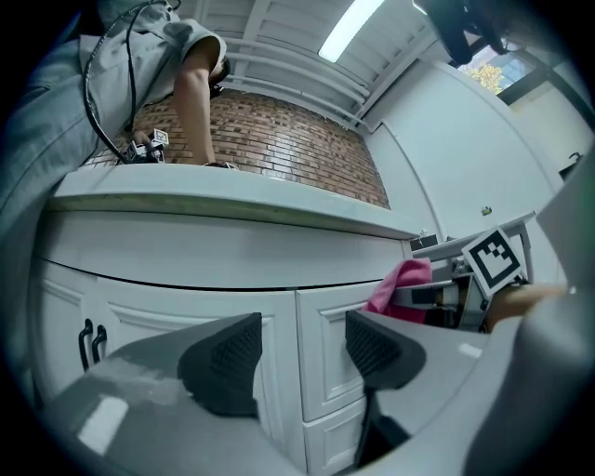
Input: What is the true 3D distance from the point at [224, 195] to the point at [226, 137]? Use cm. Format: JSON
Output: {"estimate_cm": 98.0}
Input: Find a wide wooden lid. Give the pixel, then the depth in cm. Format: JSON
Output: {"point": null, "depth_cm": null}
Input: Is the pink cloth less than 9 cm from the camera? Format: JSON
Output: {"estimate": false}
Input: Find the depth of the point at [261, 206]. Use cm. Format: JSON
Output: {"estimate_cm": 16.5}
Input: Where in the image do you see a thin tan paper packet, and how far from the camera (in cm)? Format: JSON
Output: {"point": null, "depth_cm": null}
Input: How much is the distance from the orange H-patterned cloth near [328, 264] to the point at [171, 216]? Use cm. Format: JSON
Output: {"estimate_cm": null}
